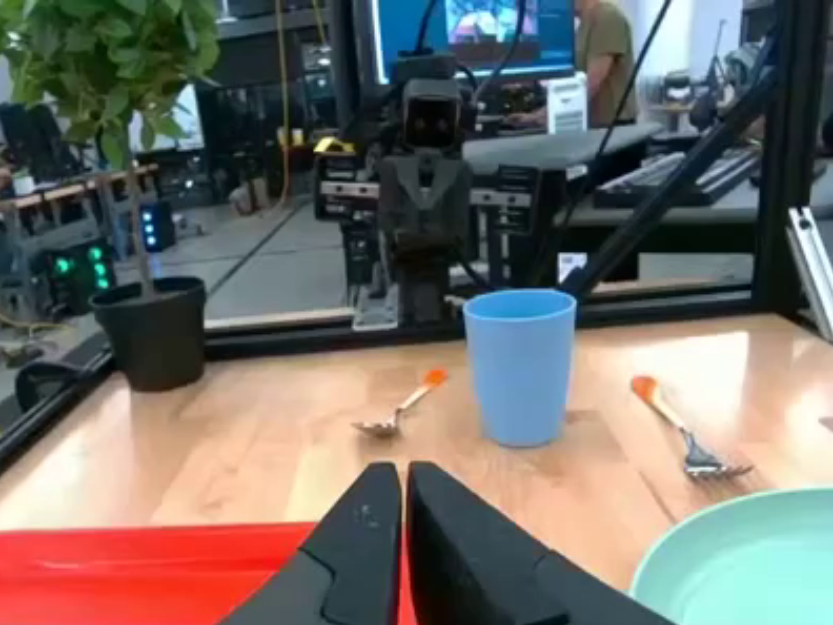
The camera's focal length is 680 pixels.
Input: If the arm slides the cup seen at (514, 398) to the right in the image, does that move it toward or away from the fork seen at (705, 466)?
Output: toward
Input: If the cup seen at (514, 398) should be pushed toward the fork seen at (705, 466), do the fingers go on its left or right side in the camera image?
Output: left
